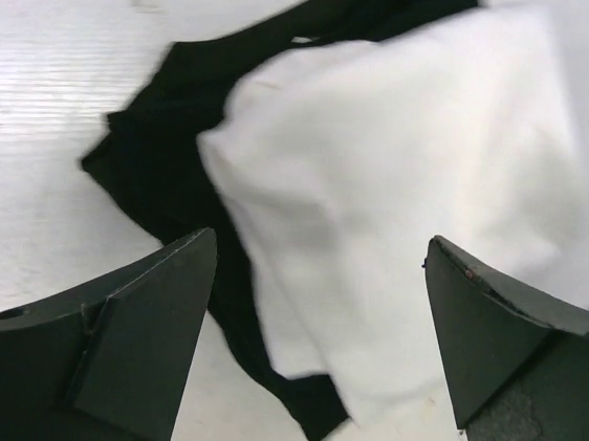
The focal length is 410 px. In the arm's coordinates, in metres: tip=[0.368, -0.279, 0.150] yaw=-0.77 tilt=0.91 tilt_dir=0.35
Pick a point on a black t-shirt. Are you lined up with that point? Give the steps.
Black t-shirt: at (145, 163)
Where the gripper would land if it went straight down: (258, 216)
Error right in the picture ≈ -0.051 m
Error up in the picture ≈ 0.026 m
Picture right, in the arm's axes = (cos(yaw), sin(yaw)) = (cos(-0.77), sin(-0.77)) = (0.718, -0.696)
Picture up, in the arm's axes = (-sin(yaw), cos(yaw)) = (0.696, 0.718)
Move = error right · picture right + error up · picture up = -0.051 · (0.718, -0.696) + 0.026 · (0.696, 0.718) = (-0.019, 0.054) m
New position = tip + move = (0.368, -0.279) + (-0.019, 0.054) = (0.349, -0.225) m
Length of the move = √((-0.019)² + 0.054²) = 0.057 m
Lined up (within 0.02 m)? 0.057 ≥ 0.02, so no
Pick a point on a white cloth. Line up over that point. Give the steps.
White cloth: at (357, 150)
Where the gripper would land if it went straight down: (258, 216)
Error right in the picture ≈ 0.046 m
Error up in the picture ≈ 0.034 m
Picture right, in the arm's axes = (cos(yaw), sin(yaw)) = (cos(-0.77), sin(-0.77)) = (0.718, -0.696)
Picture up, in the arm's axes = (-sin(yaw), cos(yaw)) = (0.696, 0.718)
Move = error right · picture right + error up · picture up = 0.046 · (0.718, -0.696) + 0.034 · (0.696, 0.718) = (0.057, -0.008) m
New position = tip + move = (0.368, -0.279) + (0.057, -0.008) = (0.425, -0.287) m
Length of the move = √(0.057² + (-0.008)²) = 0.058 m
Lined up before moving (within 0.02 m)? 0.058 ≥ 0.02, so no
